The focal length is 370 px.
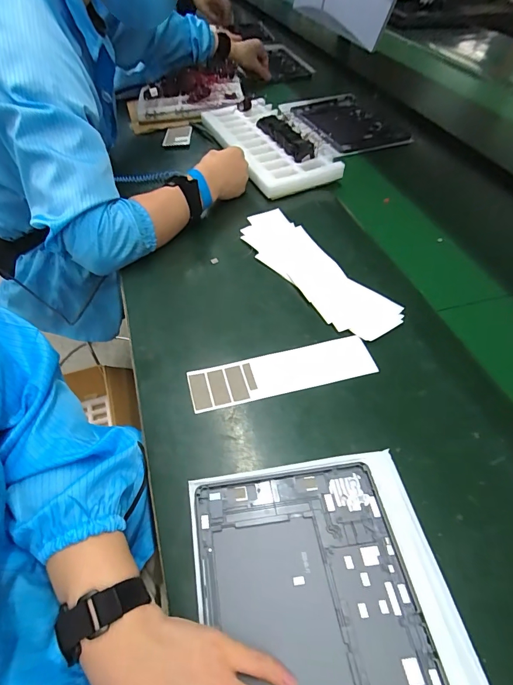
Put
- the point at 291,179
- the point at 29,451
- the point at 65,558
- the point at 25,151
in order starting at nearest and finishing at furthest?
1. the point at 65,558
2. the point at 29,451
3. the point at 25,151
4. the point at 291,179

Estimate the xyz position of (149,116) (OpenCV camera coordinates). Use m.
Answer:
(-0.260, -0.526, 0.918)

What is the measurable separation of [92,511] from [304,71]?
1.290 meters

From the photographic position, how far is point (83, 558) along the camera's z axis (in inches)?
9.84

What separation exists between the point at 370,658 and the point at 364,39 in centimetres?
131.4

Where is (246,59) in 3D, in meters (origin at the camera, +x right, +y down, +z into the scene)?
(-0.035, -0.728, 1.053)

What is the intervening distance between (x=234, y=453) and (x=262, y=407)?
0.061 meters

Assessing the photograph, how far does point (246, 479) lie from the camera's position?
347mm

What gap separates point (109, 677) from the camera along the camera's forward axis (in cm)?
21.1

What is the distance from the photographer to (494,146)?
1.086 m

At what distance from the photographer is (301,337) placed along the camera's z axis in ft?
1.556

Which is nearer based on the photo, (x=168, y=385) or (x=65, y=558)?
(x=65, y=558)

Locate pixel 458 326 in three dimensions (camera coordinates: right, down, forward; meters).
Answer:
(0.266, -0.016, 0.523)

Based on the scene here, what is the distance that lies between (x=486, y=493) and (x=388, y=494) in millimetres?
92

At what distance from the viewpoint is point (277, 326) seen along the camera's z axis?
0.487 metres

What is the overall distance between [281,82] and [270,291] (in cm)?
91.6

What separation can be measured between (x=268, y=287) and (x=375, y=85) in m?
0.853

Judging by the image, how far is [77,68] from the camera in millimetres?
524

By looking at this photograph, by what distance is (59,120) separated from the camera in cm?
49.3

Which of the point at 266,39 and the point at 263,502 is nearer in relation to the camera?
the point at 263,502

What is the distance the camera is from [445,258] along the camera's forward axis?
60.8cm

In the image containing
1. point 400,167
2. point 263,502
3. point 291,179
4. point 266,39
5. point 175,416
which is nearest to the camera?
point 263,502
